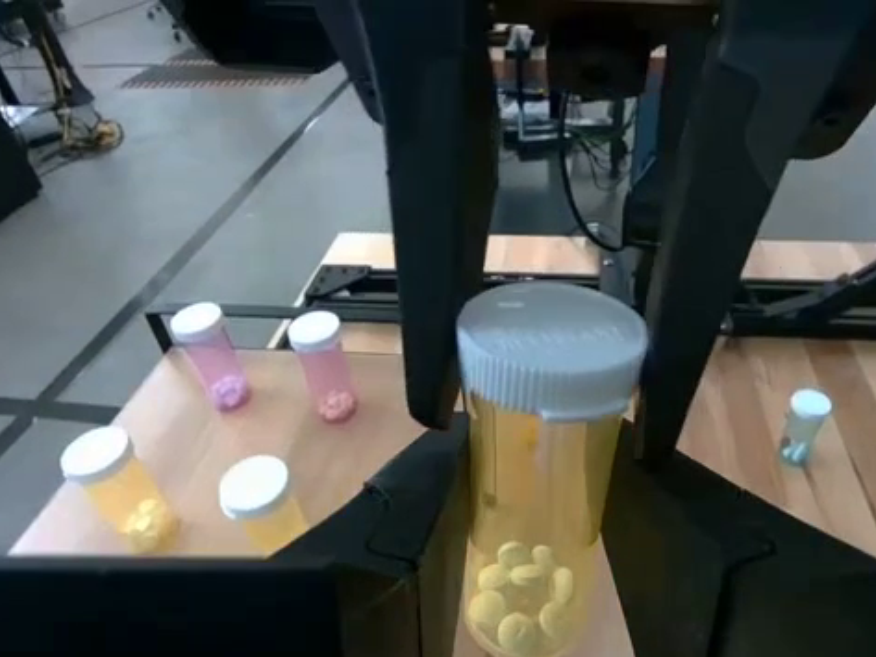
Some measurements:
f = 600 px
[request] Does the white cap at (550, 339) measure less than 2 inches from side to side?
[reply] yep
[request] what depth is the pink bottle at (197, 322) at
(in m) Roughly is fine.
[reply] 0.32
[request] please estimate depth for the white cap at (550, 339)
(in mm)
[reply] 85
